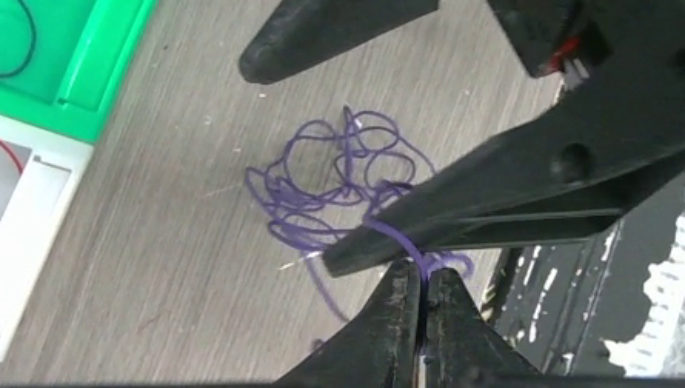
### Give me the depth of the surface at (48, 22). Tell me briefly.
Depth: 37.7 centimetres.

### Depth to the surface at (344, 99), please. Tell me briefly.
Somewhere near 40.3 centimetres.

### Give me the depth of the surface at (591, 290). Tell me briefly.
That's 42.9 centimetres.

